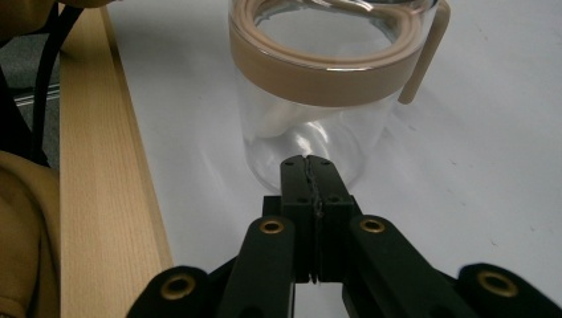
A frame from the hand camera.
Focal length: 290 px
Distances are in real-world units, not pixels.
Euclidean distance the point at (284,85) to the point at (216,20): 0.214 meters
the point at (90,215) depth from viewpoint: 0.171 meters
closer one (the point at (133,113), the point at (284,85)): the point at (284,85)
